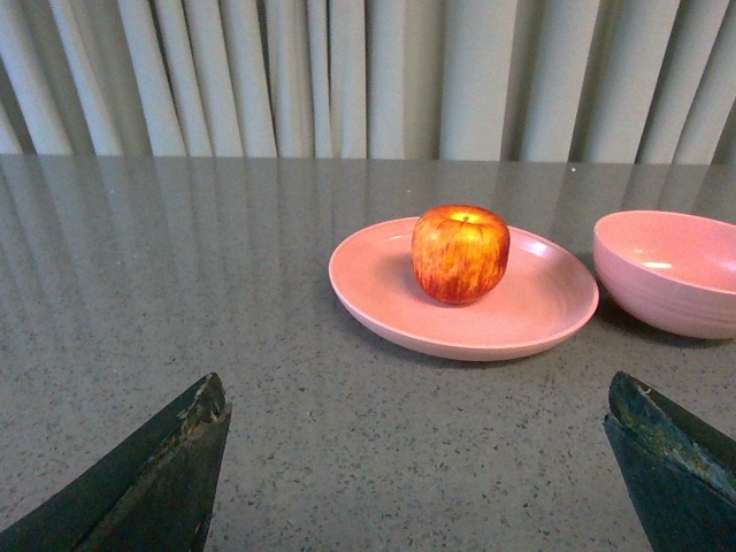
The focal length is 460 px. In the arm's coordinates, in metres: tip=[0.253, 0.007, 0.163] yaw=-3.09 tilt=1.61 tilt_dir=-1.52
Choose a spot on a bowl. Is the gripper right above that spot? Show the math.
Bowl: pixel (694, 296)
Going straight down, the gripper lands: below the picture
Offset right in the picture ≈ 0.183 m
Offset up in the picture ≈ 0.152 m
Picture right, in the arm's axes = (cos(yaw), sin(yaw)) = (cos(-3.09), sin(-3.09)) = (-0.999, -0.052)
Picture up, in the arm's axes = (-sin(yaw), cos(yaw)) = (0.052, -0.999)
Move = offset right × picture right + offset up × picture up = 0.183 × (-0.999, -0.052) + 0.152 × (0.052, -0.999) = (-0.175, -0.161) m
Target = tip + move = (0.253, 0.007) + (-0.175, -0.161) = (0.078, -0.154) m
Length of the move = √((-0.175)² + (-0.161)²) = 0.238 m
Lined up (within 0.02 m)? 0.238 ≥ 0.02, so no
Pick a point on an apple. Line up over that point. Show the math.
Apple: pixel (461, 242)
Going straight down, the gripper lands: below the picture
Offset right in the picture ≈ 0.054 m
Offset up in the picture ≈ 0.199 m
Picture right, in the arm's axes = (cos(yaw), sin(yaw)) = (cos(-3.09), sin(-3.09)) = (-0.999, -0.052)
Picture up, in the arm's axes = (-sin(yaw), cos(yaw)) = (0.052, -0.999)
Move = offset right × picture right + offset up × picture up = 0.054 × (-0.999, -0.052) + 0.199 × (0.052, -0.999) = (-0.044, -0.202) m
Target = tip + move = (0.253, 0.007) + (-0.044, -0.202) = (0.209, -0.195) m
Length of the move = √((-0.044)² + (-0.202)²) = 0.207 m
Already lined up (within 0.02 m)? 0.207 ≥ 0.02, so no
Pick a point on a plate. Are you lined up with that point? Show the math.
Plate: pixel (543, 301)
Going straight down, the gripper lands: below the picture
Offset right in the picture ≈ 0.125 m
Offset up in the picture ≈ 0.217 m
Picture right, in the arm's axes = (cos(yaw), sin(yaw)) = (cos(-3.09), sin(-3.09)) = (-0.999, -0.052)
Picture up, in the arm's axes = (-sin(yaw), cos(yaw)) = (0.052, -0.999)
Move = offset right × picture right + offset up × picture up = 0.125 × (-0.999, -0.052) + 0.217 × (0.052, -0.999) = (-0.114, -0.223) m
Target = tip + move = (0.253, 0.007) + (-0.114, -0.223) = (0.139, -0.216) m
Length of the move = √((-0.114)² + (-0.223)²) = 0.250 m
Lined up (within 0.02 m)? 0.250 ≥ 0.02, so no
